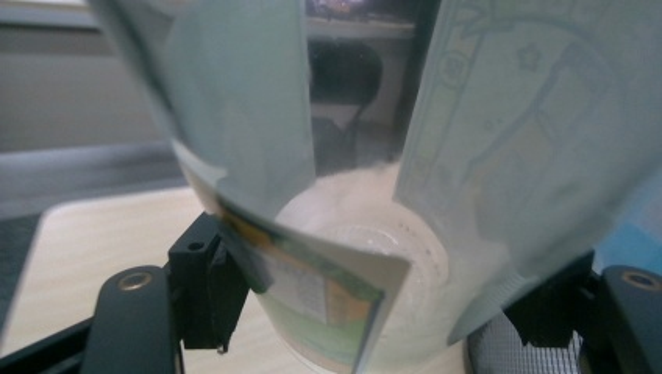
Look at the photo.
> Depth-wise, which is further back, point (136, 298) or point (78, 162)?
Point (78, 162).
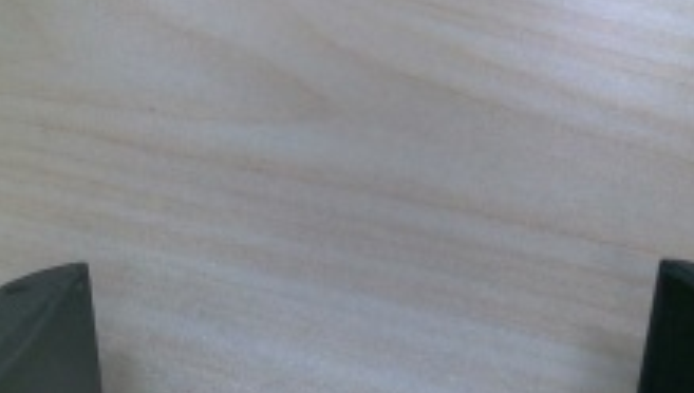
> Depth-wise, which is further back, point (578, 347) or point (423, 87)?
Point (423, 87).
